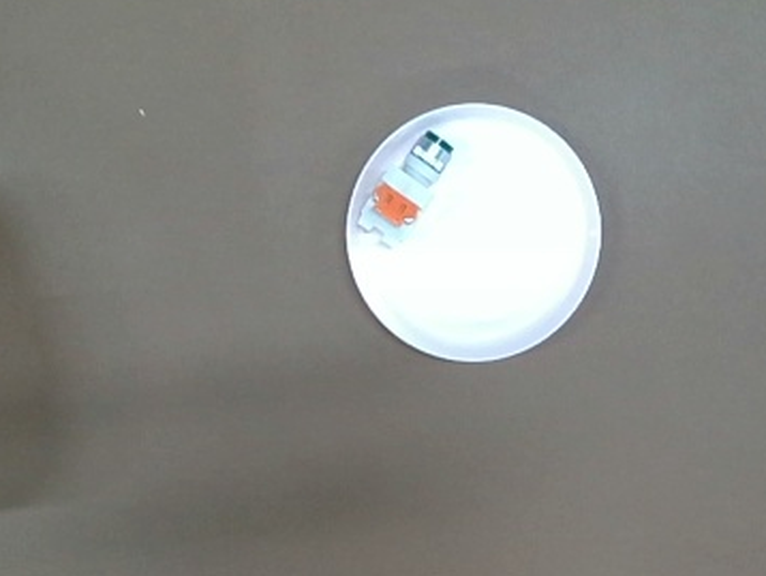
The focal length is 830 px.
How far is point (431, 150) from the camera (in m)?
0.58
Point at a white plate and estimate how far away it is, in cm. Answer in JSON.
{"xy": [493, 270], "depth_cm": 61.4}
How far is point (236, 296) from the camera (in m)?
0.63
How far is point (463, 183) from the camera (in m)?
0.60
